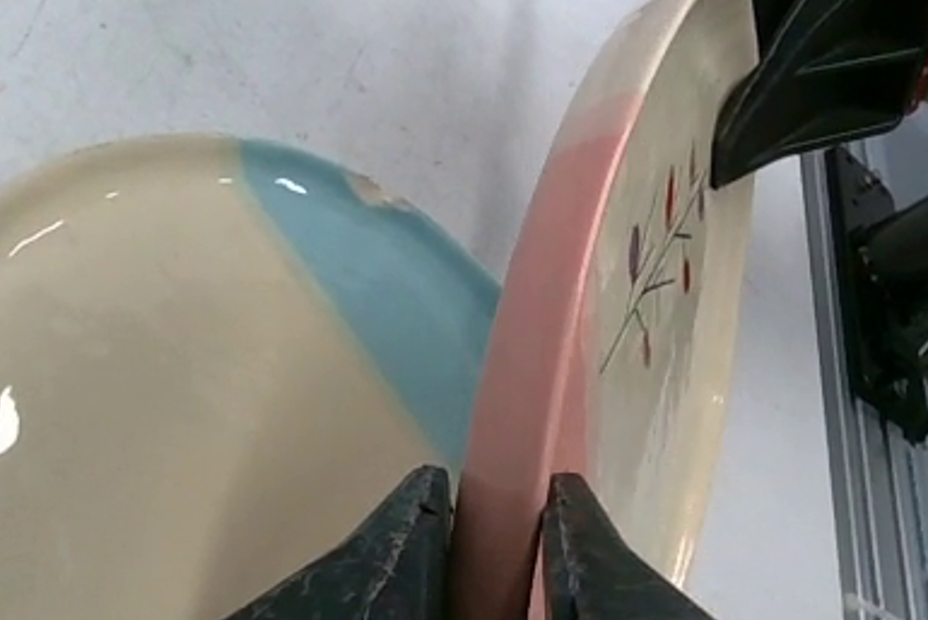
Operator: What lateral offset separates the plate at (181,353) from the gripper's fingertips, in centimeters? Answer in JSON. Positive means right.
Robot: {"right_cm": -8.8}
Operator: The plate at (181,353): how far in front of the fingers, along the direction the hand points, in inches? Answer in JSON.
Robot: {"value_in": 3.2}
